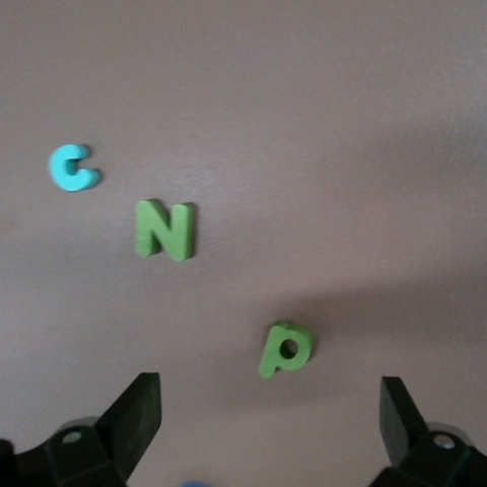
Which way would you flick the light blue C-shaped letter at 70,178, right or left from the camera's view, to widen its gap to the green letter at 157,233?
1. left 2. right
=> 1
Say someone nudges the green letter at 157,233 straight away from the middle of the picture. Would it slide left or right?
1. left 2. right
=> 1
